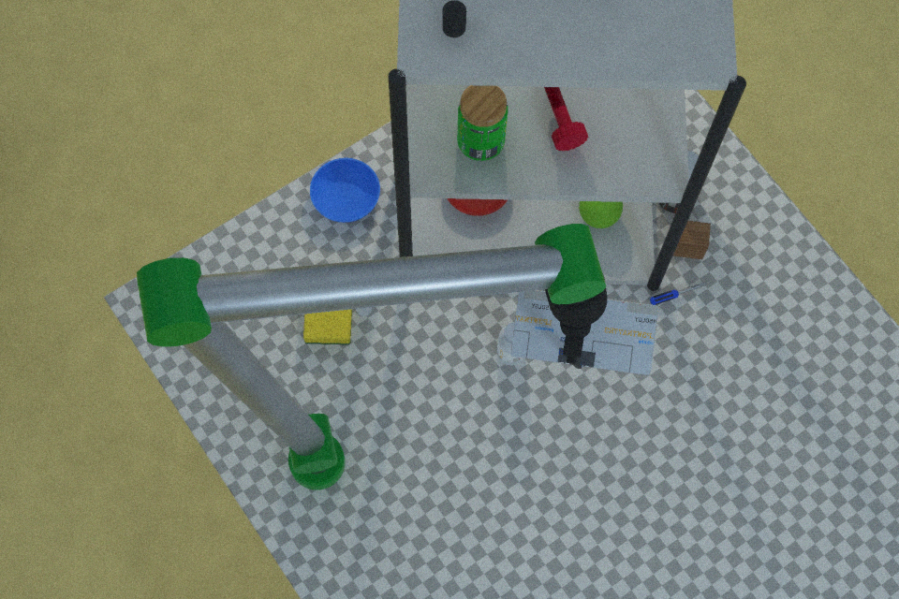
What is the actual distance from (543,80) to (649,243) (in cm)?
67.3

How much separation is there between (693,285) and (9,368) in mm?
1552

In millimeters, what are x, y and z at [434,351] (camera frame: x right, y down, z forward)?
(-24, 82, 2161)

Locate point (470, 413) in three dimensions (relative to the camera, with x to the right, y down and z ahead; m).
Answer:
(0.033, 0.176, 2.127)

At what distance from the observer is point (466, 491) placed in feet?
6.837

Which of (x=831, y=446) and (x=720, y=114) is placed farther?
(x=831, y=446)

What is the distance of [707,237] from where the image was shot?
85.37 inches

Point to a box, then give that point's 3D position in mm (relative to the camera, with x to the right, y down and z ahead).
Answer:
[605, 341], at (199, 53, 1756)

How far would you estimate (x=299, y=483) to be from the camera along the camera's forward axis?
2.077m

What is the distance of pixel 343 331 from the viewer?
2.141 meters

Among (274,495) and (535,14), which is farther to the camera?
(274,495)

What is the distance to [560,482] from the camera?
6.858ft

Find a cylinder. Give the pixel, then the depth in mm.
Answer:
(454, 19), 1573 mm

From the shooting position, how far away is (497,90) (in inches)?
71.38

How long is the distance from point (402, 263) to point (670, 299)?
33.26 inches

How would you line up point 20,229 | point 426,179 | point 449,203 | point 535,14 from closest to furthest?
point 535,14 < point 426,179 < point 449,203 < point 20,229

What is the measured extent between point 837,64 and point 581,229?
76.89 inches

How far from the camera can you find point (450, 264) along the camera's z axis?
1.456 meters

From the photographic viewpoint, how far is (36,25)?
3.259 m
